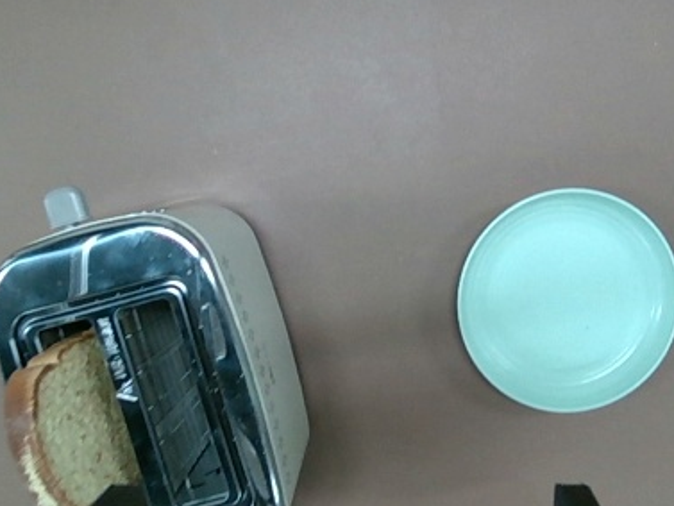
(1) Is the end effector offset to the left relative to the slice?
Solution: No
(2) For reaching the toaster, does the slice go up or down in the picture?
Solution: Up
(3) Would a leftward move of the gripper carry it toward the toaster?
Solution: Yes
